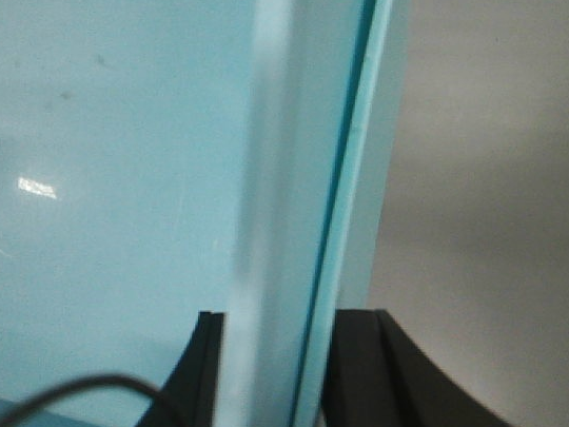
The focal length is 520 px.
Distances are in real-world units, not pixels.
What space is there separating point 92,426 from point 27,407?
30mm

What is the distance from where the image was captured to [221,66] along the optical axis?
192 mm

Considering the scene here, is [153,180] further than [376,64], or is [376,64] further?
[153,180]

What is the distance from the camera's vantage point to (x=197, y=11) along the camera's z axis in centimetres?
19.1

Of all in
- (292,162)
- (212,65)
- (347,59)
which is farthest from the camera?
(212,65)

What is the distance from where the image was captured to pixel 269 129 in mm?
73

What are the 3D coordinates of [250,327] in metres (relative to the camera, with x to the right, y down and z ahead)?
(-0.005, 0.016, 0.075)

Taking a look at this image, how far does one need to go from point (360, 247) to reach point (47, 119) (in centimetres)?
13.6

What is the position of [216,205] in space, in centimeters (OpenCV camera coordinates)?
(-2.6, -0.3, 19.8)

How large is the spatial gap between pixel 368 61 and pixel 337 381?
6.7 cm

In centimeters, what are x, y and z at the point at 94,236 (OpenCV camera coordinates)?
(-7.6, 0.9, 21.0)

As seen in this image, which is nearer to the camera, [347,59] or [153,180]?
[347,59]

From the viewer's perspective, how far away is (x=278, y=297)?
8.0 cm

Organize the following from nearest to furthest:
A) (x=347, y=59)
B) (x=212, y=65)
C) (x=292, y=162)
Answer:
(x=292, y=162) < (x=347, y=59) < (x=212, y=65)

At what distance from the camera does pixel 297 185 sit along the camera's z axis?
8.6 centimetres

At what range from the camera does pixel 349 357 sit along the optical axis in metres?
0.098

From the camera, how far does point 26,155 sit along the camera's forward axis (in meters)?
0.213

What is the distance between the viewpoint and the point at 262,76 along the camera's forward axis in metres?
0.068

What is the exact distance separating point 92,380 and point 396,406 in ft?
0.513

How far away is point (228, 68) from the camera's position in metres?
0.192

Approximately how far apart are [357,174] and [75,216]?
0.458 ft

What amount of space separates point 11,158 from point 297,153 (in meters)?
0.175

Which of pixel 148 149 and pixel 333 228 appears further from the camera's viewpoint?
pixel 148 149
